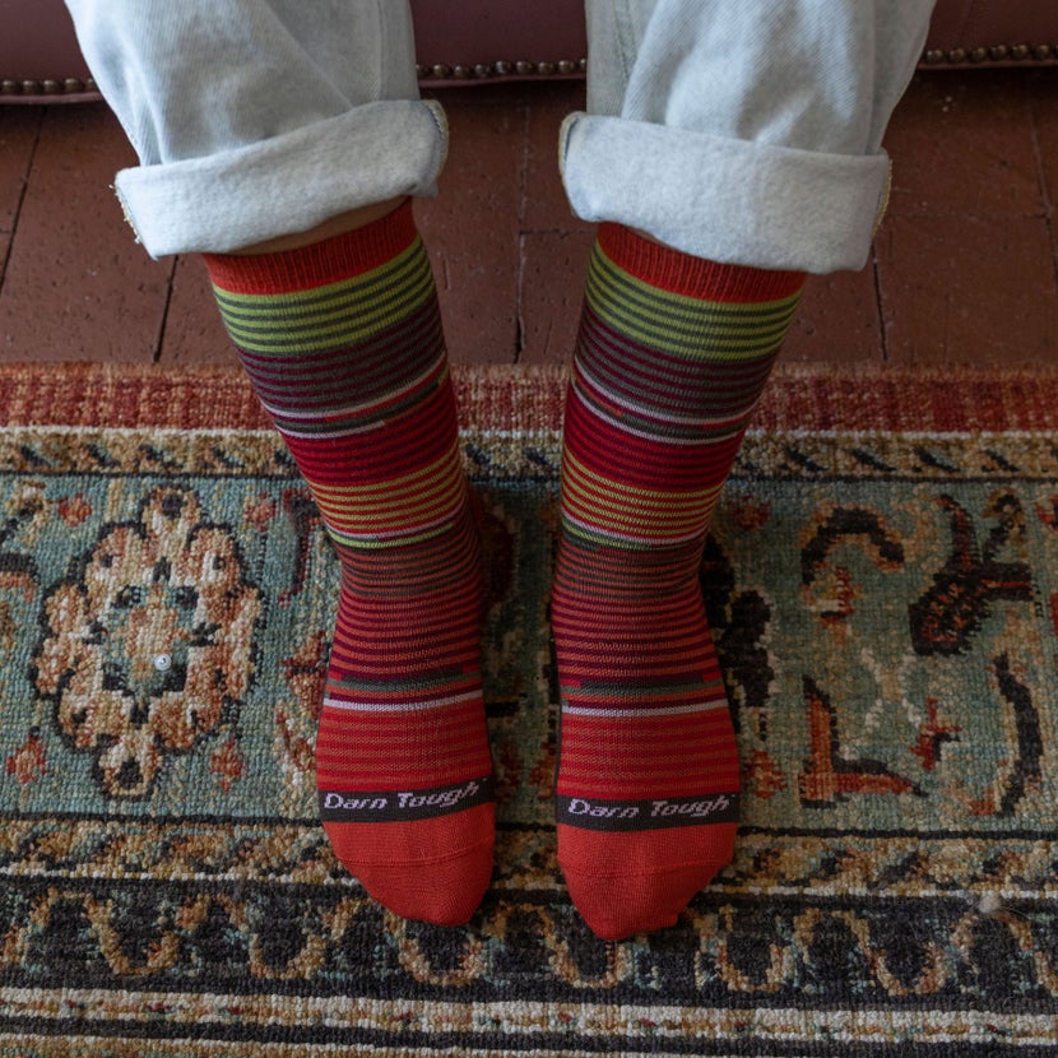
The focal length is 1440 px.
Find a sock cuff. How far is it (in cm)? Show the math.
Location: (318, 258)
Endpoints: (213, 283), (417, 232)
Size in the image = sqrt((417 - 213)^2 + (283 - 232)^2) = 210 px
Real size: about 10.1 cm
Distance = focal length * real size / size in the image = 1440 * 10.1 / 210 = 69.3 cm
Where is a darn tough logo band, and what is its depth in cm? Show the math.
Location: (646, 812)
Endpoints: (556, 815), (737, 810)
Size in the image = sqrt((737 - 556)^2 + (815 - 810)^2) = 181 px
Real size: about 10.5 cm
Distance = focal length * real size / size in the image = 1440 * 10.5 / 181 = 83.5 cm
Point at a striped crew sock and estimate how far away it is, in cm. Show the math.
Location: (390, 555)
Endpoints: (334, 239), (441, 922)
Size in the image = sqrt((441 - 334)^2 + (922 - 239)^2) = 691 px
Real size: about 39.6 cm
Distance = focal length * real size / size in the image = 1440 * 39.6 / 691 = 82.5 cm
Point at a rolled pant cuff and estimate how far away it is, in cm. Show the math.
Location: (725, 193)
Endpoints: (560, 159), (876, 223)
Size in the image = sqrt((876 - 560)^2 + (223 - 159)^2) = 322 px
Real size: about 14.5 cm
Distance = focal length * real size / size in the image = 1440 * 14.5 / 322 = 64.8 cm
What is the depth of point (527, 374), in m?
1.001
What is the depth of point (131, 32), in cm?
61.9
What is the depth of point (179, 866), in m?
0.865
